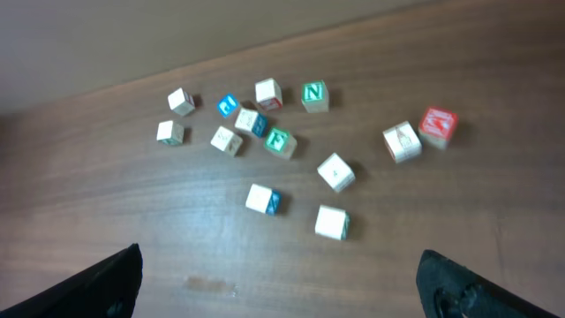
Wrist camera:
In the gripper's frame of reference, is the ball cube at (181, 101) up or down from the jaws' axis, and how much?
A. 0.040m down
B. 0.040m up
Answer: A. 0.040m down
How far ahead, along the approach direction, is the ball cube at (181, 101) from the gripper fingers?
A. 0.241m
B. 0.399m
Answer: B. 0.399m
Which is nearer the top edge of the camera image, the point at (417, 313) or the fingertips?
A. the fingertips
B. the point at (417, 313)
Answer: A. the fingertips
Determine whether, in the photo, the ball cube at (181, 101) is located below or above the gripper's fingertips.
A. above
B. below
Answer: A. above
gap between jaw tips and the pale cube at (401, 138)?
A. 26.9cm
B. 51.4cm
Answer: A. 26.9cm
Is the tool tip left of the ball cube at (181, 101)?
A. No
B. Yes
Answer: A. No
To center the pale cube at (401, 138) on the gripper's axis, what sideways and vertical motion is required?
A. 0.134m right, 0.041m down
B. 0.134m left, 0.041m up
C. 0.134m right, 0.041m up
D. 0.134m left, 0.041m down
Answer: A. 0.134m right, 0.041m down
